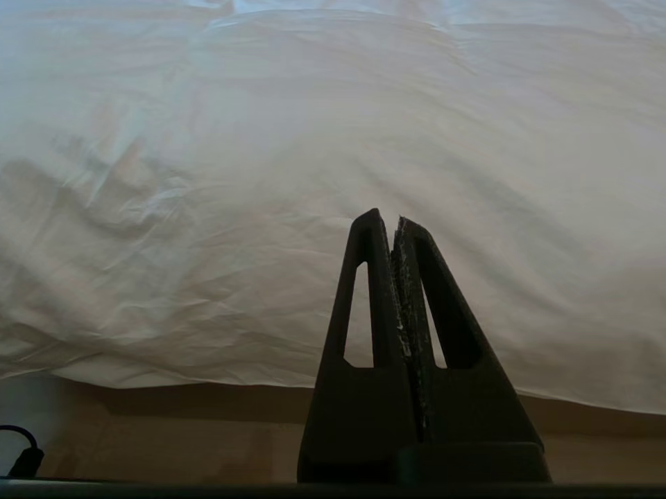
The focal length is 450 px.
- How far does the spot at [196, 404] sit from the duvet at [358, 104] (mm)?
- about 639 millimeters
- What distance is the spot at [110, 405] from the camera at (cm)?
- about 83.0 centimeters
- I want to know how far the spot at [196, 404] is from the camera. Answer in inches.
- about 32.4 inches
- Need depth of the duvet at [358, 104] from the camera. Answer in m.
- about 0.417 meters
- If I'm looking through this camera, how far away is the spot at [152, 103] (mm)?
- about 424 millimeters
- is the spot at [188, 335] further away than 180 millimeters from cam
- yes
